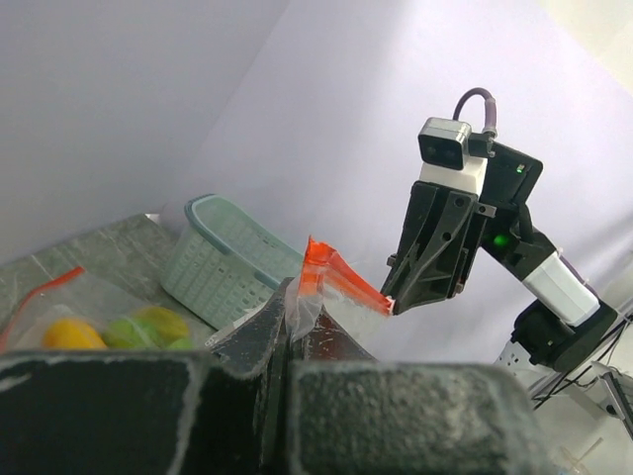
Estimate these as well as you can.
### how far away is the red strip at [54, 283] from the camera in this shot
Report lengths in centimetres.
59.2 centimetres, roughly.

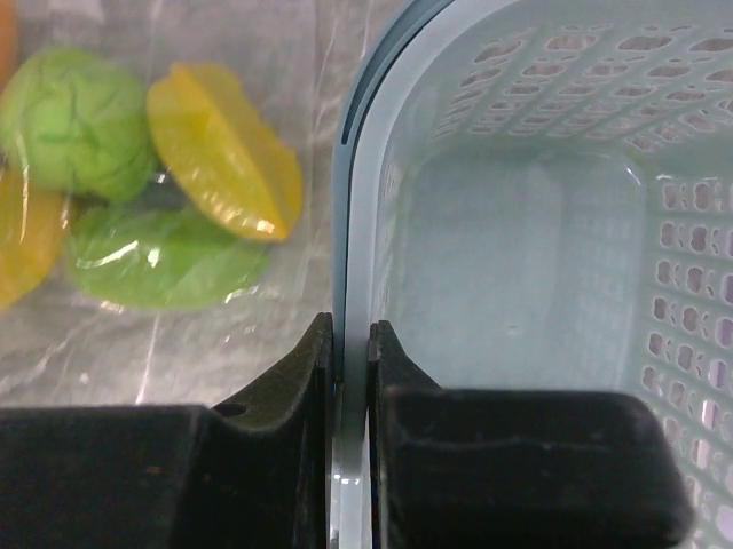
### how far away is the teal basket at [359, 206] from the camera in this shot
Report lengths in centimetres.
11.2 centimetres, roughly.

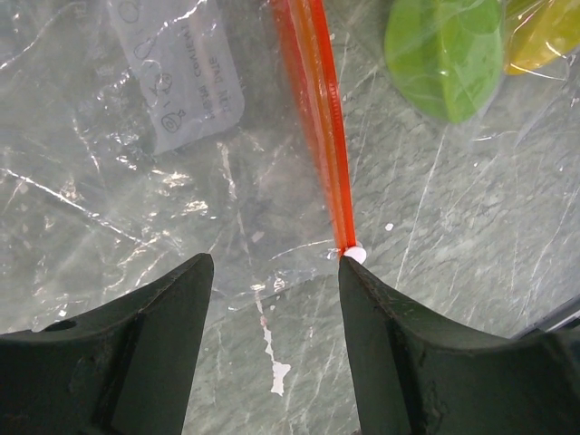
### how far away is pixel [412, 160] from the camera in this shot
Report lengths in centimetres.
27.1 centimetres, roughly.

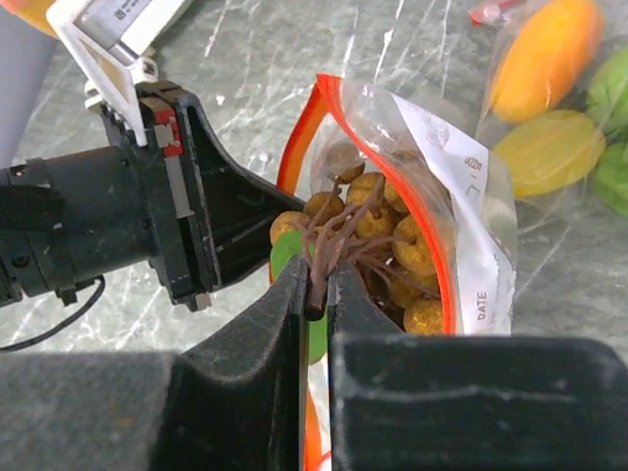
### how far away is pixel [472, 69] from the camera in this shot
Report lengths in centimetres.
44.2 centimetres, roughly.

